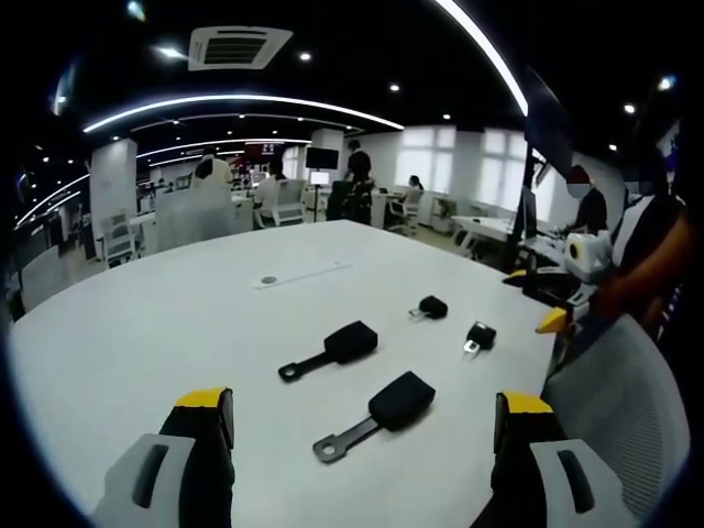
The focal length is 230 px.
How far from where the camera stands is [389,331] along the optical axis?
412 millimetres

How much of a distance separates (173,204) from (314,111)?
4.839 metres

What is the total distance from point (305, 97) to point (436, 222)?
3756 mm

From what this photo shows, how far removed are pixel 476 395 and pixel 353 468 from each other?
7.82 inches

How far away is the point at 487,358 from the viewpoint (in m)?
0.352

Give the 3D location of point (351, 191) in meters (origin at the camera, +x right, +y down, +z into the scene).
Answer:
(-0.171, -1.165, 2.805)

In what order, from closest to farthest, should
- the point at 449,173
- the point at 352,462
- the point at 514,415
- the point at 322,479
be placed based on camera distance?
the point at 514,415 → the point at 322,479 → the point at 352,462 → the point at 449,173

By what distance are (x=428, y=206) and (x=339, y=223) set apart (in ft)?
12.436

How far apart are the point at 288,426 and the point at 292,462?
4.9cm

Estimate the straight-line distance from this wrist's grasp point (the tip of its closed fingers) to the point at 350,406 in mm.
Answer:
176

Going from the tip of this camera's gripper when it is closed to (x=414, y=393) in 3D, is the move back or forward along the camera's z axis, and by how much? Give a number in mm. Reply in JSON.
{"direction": "forward", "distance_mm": 138}

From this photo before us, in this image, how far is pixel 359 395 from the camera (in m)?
0.280

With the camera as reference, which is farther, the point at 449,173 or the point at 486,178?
the point at 449,173

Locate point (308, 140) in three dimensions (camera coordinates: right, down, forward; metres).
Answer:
(-1.514, -3.851, 5.283)

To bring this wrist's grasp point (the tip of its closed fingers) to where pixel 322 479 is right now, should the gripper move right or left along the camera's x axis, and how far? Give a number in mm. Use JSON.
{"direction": "left", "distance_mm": 46}

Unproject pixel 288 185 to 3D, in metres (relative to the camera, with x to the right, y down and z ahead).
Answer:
(-0.889, -1.147, 2.450)

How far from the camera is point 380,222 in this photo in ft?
13.490

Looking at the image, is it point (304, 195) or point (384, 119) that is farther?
point (384, 119)

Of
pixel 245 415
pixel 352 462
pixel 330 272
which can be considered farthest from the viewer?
pixel 330 272

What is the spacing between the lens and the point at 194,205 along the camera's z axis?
92.4 cm

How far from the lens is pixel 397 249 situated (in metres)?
0.887

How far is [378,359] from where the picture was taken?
345 millimetres

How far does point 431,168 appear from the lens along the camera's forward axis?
4197 mm

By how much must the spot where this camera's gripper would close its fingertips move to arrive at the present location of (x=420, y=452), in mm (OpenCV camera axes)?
(59, 130, 89)

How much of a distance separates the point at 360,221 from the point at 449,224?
2220 mm

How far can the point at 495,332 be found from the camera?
37.8 centimetres

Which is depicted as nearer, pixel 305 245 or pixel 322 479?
pixel 322 479
